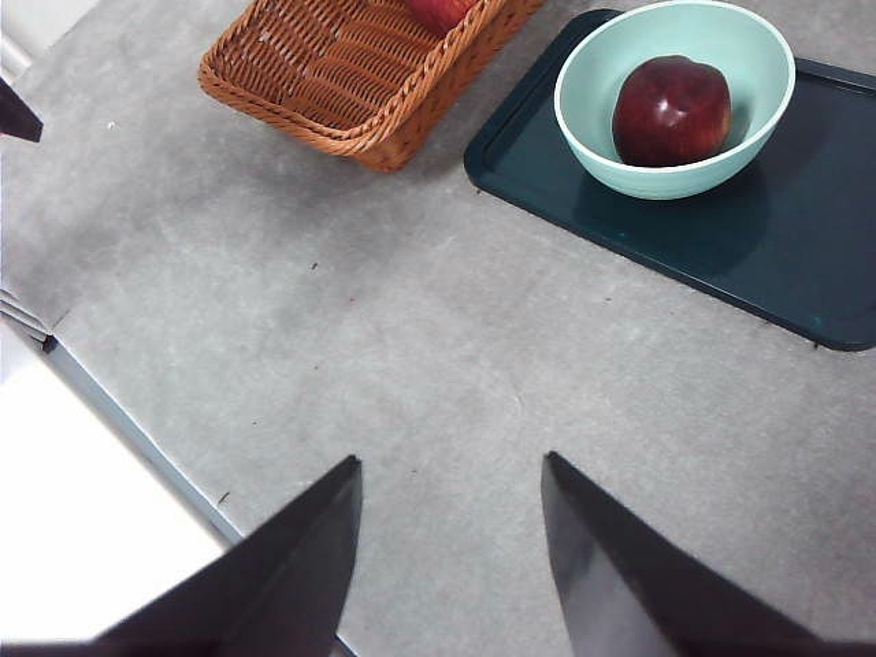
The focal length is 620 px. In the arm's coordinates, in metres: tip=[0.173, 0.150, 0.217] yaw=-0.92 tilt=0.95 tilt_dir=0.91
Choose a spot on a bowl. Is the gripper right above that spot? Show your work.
Bowl: at (589, 82)
Going straight down, the gripper lands at: (589, 601)
Error right in the picture ~ 0.036 m
Error up in the picture ~ 0.275 m
Picture right, in the arm's axes = (cos(yaw), sin(yaw)) = (cos(-0.92), sin(-0.92)) = (0.606, -0.796)
Picture up, in the arm's axes = (-sin(yaw), cos(yaw)) = (0.796, 0.606)
Move = error right * picture right + error up * picture up = 0.036 * (0.606, -0.796) + 0.275 * (0.796, 0.606) = (0.241, 0.138) m
New position = tip + move = (0.173, 0.150) + (0.241, 0.138) = (0.414, 0.288) m
Length of the move = sqrt(0.241**2 + 0.138**2) = 0.278 m
Lined up (within 0.02 m)? 0.278 >= 0.02, so no
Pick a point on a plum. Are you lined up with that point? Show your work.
Plum: at (671, 110)
Going straight down, the gripper lands at: (589, 601)
Error right in the picture ~ 0.074 m
Error up in the picture ~ 0.225 m
Picture right, in the arm's axes = (cos(yaw), sin(yaw)) = (cos(-0.92), sin(-0.92)) = (0.606, -0.796)
Picture up, in the arm's axes = (-sin(yaw), cos(yaw)) = (0.796, 0.606)
Move = error right * picture right + error up * picture up = 0.074 * (0.606, -0.796) + 0.225 * (0.796, 0.606) = (0.224, 0.077) m
New position = tip + move = (0.173, 0.150) + (0.224, 0.077) = (0.397, 0.227) m
Length of the move = sqrt(0.224**2 + 0.077**2) = 0.237 m
Lined up (within 0.02 m)? 0.237 >= 0.02, so no
